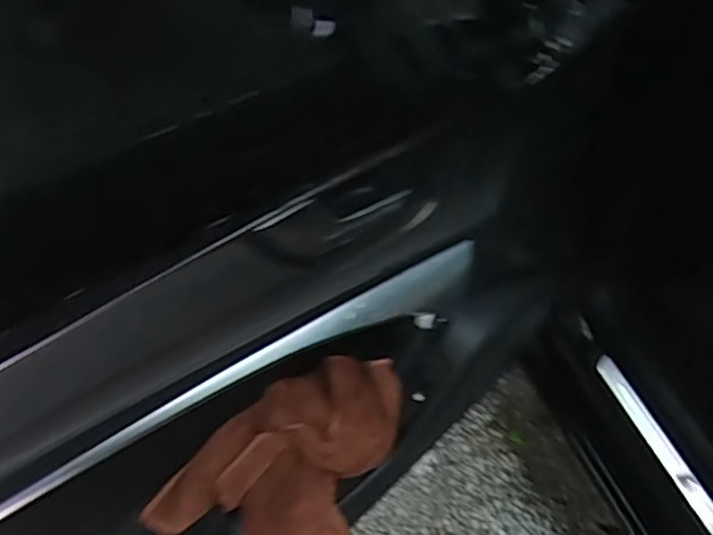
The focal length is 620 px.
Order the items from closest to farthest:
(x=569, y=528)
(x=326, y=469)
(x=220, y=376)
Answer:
1. (x=220, y=376)
2. (x=326, y=469)
3. (x=569, y=528)

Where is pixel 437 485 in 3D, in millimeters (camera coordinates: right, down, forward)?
(165, 444, 1229)

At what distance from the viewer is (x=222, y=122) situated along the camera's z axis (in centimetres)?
37.6

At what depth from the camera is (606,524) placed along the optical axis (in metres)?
1.138

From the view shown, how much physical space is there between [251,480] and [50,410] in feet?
0.644

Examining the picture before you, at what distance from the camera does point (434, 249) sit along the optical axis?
0.550m

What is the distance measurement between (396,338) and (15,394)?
1.221 feet

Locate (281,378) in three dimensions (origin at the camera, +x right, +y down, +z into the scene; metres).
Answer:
(-0.067, 0.099, 0.552)

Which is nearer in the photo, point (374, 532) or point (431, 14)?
point (431, 14)

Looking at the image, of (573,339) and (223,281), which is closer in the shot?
(223,281)

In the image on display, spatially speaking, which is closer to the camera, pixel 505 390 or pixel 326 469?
pixel 326 469

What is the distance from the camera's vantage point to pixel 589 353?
102.0 centimetres

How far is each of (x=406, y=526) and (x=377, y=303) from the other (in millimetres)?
822

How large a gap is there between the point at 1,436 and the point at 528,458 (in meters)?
1.072

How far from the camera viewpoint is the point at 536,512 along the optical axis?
3.821 feet

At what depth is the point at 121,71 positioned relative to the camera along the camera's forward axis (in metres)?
0.358

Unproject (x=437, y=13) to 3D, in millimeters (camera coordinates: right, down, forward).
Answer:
(51, -157, 393)

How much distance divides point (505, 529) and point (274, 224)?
98.7cm

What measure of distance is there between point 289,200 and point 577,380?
85.3cm

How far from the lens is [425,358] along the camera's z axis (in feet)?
2.174

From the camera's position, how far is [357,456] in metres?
0.533

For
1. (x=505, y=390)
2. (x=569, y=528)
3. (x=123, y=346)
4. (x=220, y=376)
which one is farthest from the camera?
(x=505, y=390)

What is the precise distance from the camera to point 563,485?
1187 millimetres
